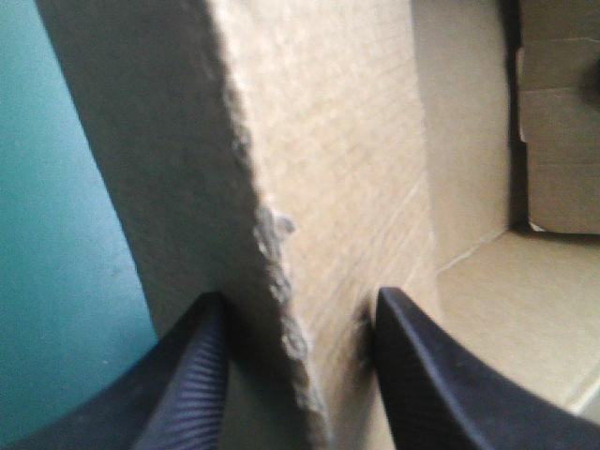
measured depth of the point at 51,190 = 38.1 cm
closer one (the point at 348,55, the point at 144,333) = the point at 348,55
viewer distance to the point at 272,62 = 9.2 cm
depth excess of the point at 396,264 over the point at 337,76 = 3.1 cm
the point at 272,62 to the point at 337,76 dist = 2.9 cm
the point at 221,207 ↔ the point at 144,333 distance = 29.7 cm
